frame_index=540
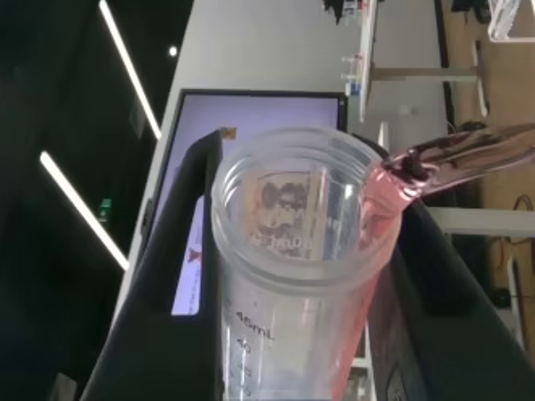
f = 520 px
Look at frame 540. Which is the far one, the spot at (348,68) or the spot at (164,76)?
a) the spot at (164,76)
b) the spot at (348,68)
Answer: a)
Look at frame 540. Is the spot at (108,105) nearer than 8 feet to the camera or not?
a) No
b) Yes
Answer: a)
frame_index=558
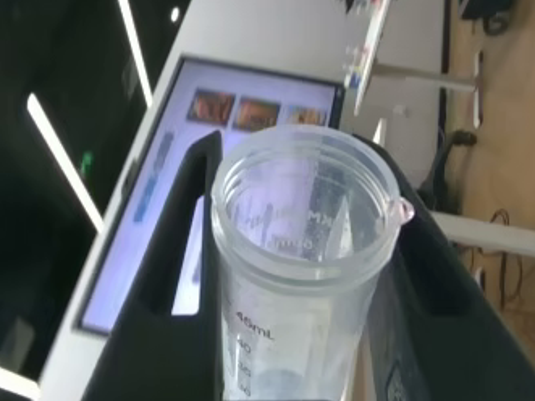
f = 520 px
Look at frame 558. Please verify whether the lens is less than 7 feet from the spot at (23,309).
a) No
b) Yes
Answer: a)
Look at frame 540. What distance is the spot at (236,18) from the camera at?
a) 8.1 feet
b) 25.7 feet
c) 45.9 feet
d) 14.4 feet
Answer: d)
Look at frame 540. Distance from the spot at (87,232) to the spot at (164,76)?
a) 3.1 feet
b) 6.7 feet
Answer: b)
